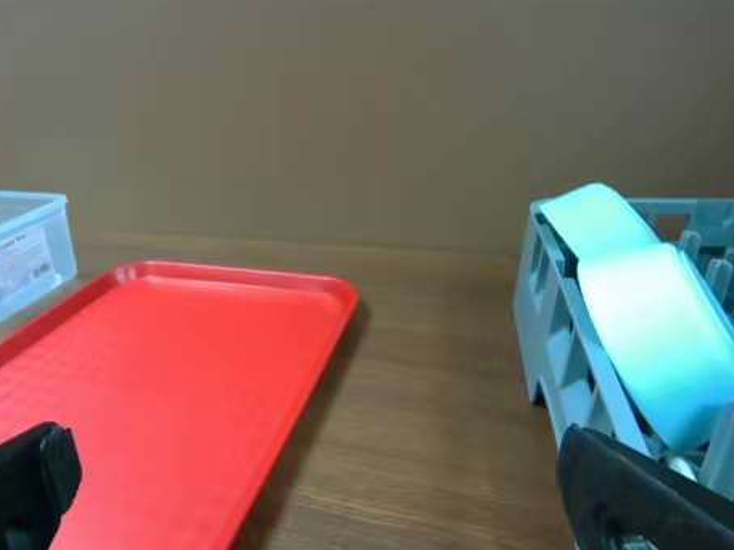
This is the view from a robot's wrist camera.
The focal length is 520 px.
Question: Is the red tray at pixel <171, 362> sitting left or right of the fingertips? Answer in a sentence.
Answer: With respect to the fingers, the red tray at pixel <171, 362> is located on the left.

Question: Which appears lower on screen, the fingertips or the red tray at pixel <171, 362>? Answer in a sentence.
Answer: The fingertips are lower in the picture.

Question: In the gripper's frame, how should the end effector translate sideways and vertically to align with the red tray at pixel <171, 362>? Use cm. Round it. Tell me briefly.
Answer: Shift 13 centimetres left and 20 centimetres down.

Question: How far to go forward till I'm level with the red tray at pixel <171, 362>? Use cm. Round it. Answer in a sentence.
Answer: The red tray at pixel <171, 362> lies ahead of the gripper tips, along the gripper axis, by 30 centimetres.

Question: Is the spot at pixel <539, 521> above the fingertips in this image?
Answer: No.

